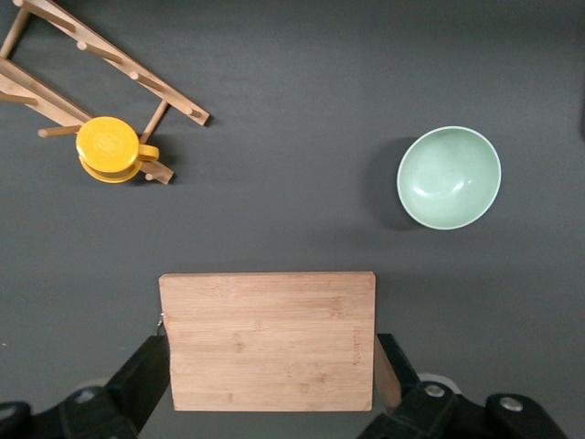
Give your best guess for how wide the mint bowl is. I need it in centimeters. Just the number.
13.3
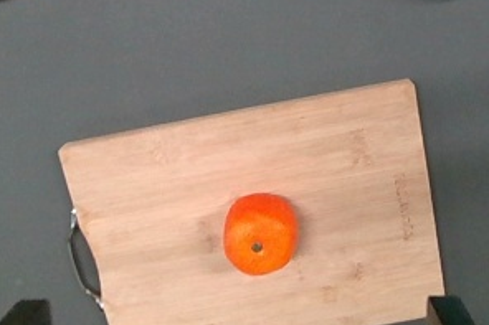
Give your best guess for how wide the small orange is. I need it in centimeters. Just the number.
6.6
